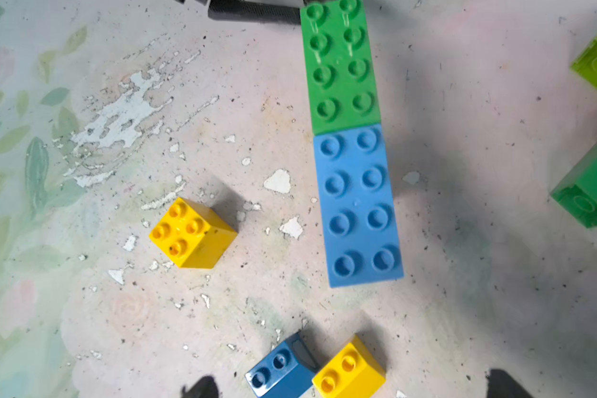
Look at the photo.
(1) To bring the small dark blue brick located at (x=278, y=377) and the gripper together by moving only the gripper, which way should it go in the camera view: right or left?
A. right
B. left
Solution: B.
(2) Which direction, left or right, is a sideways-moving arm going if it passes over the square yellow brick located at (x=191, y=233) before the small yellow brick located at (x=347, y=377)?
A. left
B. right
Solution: B.
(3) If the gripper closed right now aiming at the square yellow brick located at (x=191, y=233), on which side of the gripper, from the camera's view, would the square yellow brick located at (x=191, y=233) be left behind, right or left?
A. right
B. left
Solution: B.
